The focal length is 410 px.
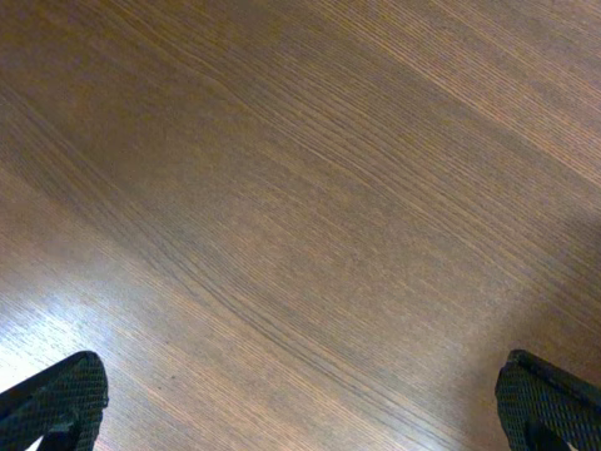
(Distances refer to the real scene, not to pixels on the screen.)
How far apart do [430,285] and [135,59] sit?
34.0cm

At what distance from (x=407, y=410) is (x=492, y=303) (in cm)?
12.0

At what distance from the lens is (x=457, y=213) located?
0.349 m

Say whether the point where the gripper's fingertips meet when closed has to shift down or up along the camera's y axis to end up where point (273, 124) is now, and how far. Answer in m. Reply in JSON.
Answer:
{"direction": "up", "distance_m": 0.125}

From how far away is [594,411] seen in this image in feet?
0.210

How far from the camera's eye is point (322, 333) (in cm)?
36.3

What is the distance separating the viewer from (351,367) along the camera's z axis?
1.183 ft

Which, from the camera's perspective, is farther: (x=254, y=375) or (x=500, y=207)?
(x=254, y=375)

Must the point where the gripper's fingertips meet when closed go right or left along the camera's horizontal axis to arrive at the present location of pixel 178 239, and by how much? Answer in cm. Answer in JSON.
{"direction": "left", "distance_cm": 11.4}

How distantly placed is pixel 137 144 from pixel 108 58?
0.087m

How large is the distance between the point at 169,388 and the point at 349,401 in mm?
168

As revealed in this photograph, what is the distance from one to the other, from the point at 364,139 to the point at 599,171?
199mm

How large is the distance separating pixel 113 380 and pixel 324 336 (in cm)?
20.7

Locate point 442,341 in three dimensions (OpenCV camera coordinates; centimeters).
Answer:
(12.4, 10.1, 35.1)

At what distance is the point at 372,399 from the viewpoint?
1.176 ft

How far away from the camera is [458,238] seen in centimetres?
34.9

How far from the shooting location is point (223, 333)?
1.228 feet

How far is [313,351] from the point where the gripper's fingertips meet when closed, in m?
0.281

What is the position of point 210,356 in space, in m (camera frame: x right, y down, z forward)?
(-0.082, 0.121, 0.376)

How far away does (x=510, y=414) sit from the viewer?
8.9cm

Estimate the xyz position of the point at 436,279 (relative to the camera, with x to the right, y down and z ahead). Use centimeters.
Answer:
(11.8, 4.8, 35.1)

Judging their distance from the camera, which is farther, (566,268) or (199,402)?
(199,402)

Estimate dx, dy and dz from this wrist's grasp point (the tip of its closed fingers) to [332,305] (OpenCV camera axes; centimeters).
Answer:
(2.7, 3.7, 26.7)

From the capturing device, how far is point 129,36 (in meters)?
0.383
